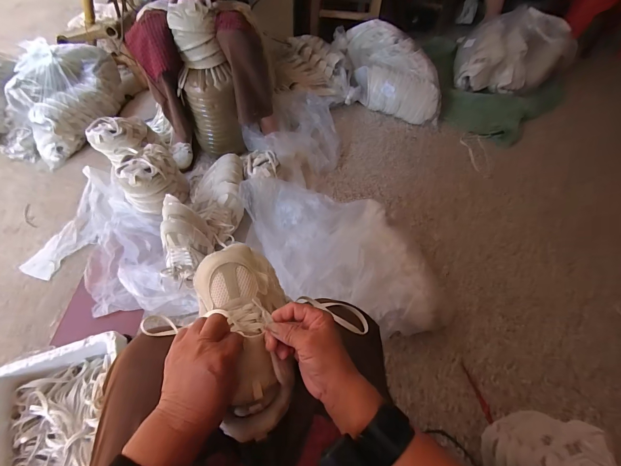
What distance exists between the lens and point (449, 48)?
1.790 m

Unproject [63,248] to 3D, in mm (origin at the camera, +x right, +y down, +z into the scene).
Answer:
(-778, 48, 997)

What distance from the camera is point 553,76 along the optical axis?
152.9 cm

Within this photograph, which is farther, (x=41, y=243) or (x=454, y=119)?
(x=454, y=119)

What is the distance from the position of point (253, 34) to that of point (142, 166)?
1.649ft

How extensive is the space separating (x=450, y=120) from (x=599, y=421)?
115.3 centimetres

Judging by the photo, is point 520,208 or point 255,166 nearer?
point 255,166

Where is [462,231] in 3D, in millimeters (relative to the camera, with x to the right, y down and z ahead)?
(511, -5, 1060)

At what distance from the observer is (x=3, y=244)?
1.050 meters

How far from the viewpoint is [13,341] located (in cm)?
87.1

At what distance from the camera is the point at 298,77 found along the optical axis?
130.5cm

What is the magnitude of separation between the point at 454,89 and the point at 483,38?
34.5 cm

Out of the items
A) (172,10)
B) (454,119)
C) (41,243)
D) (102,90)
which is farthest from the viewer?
(454,119)

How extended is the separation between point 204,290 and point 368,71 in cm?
129.7

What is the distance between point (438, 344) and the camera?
848 mm

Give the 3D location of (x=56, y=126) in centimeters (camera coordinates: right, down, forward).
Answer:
(-91.0, -38.1, 113.2)

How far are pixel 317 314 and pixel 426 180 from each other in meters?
0.976

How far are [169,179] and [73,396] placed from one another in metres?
0.552

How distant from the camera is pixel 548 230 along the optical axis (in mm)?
1065

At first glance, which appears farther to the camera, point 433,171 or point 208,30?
point 433,171

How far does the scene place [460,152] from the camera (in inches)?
51.90

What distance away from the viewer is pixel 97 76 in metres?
1.259

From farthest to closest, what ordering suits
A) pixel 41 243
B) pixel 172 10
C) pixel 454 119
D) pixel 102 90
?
pixel 454 119 > pixel 102 90 > pixel 41 243 > pixel 172 10
